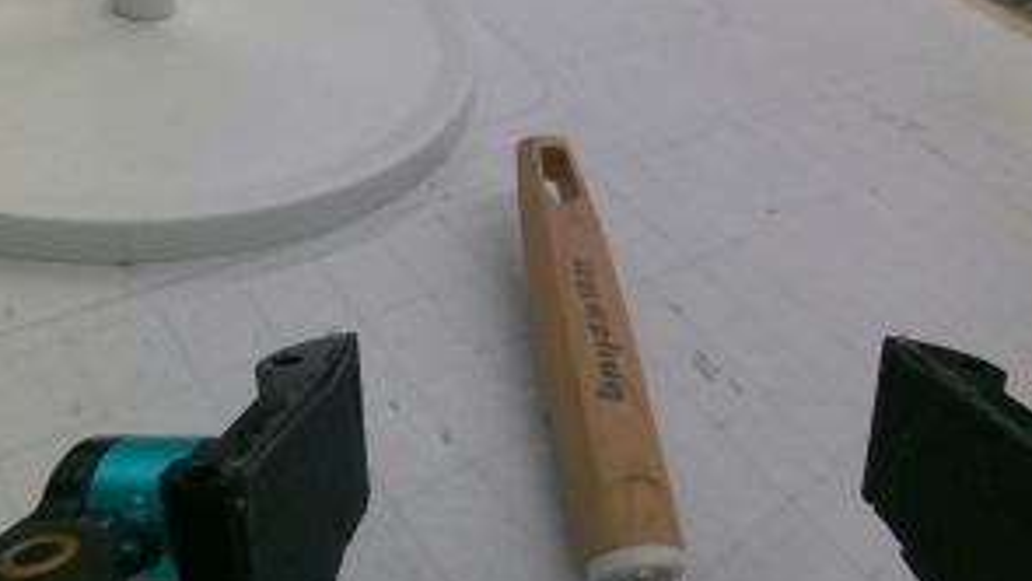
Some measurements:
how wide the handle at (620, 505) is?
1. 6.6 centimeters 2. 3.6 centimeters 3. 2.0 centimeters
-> 3
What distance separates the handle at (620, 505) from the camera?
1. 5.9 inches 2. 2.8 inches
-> 1
